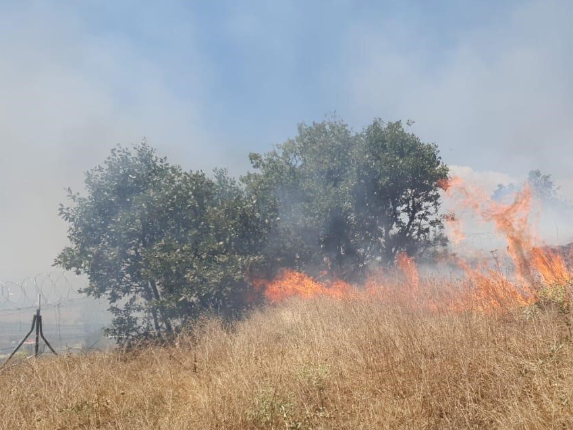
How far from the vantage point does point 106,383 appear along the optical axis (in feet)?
26.0

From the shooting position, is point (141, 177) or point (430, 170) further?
point (430, 170)

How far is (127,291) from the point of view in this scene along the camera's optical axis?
15.7 meters

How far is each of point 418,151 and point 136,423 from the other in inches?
696

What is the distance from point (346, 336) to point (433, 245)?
1603 cm

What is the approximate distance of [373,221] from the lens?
21.9 meters

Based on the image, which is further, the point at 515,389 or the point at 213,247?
the point at 213,247

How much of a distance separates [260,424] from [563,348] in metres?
3.40

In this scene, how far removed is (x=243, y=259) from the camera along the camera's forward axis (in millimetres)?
16181

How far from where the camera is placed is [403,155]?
21.1 metres

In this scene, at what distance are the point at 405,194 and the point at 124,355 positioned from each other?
1456 centimetres

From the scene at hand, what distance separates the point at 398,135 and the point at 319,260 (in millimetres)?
6390

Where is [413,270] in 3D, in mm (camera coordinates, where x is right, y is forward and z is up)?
(5338, 19946, -2322)

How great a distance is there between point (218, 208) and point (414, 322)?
10517mm

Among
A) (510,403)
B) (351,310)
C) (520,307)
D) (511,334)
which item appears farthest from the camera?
(351,310)

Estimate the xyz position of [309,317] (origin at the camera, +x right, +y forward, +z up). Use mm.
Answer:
(548, 10910, -2283)

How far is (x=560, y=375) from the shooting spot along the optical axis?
4549 millimetres

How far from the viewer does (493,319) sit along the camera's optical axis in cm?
661

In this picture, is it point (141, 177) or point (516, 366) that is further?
point (141, 177)

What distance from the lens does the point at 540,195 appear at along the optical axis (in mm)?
53306

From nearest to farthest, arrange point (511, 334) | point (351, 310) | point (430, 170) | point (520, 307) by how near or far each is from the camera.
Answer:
1. point (511, 334)
2. point (520, 307)
3. point (351, 310)
4. point (430, 170)

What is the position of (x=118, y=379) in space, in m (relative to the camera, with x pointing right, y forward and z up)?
(-2.51, 8.04, -2.53)

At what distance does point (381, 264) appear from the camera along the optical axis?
22210 millimetres
